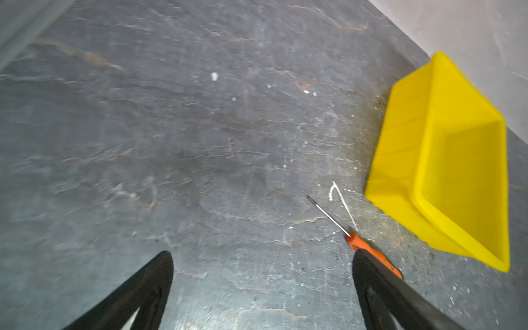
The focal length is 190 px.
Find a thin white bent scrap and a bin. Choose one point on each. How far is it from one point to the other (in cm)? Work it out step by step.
Thin white bent scrap: at (342, 199), depth ≈ 25.4 cm
Bin: at (400, 159), depth ≈ 24.1 cm
Offset across the image ≈ 8.6 cm
Depth offset = 25.4 - 24.1 = 1.3 cm
Distance = sqrt(offset across the image^2 + depth offset^2) = sqrt(8.6^2 + 1.3^2) = 8.7 cm
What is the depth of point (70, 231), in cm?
15.5
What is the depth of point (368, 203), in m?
0.27
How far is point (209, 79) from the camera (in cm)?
22.3
